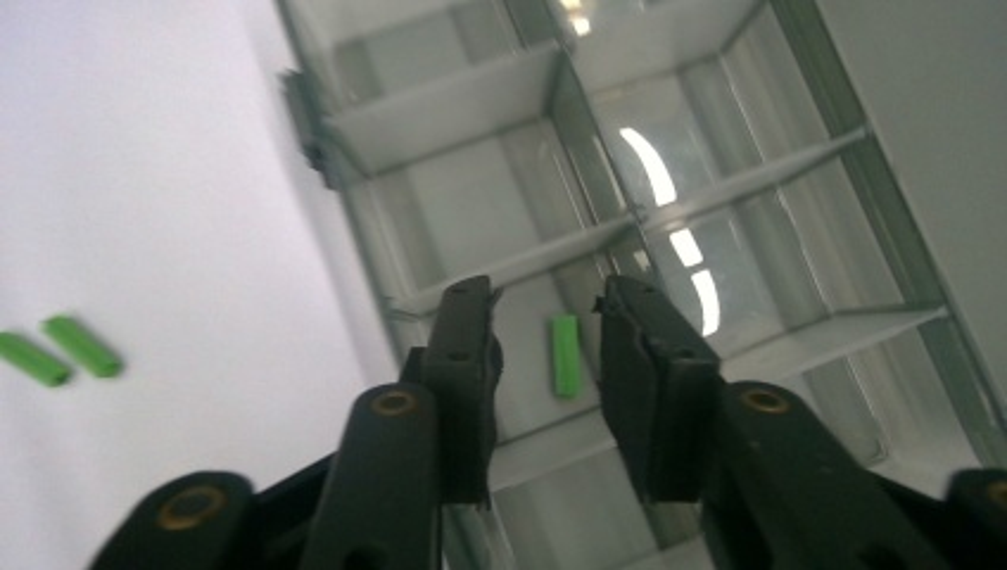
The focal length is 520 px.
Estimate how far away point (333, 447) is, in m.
0.159
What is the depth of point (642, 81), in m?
0.171
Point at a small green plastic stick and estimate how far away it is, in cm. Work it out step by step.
Position in the image: (67, 333)
Endpoints: (51, 319), (114, 373)
Apparent span = sqrt((114 - 51)^2 + (373 - 319)^2) = 83 px
True span ≈ 2.5 cm
Distance = focal length * true span / apparent span = 520 * 2.5 / 83 = 15.7 cm
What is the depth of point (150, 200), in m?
0.167
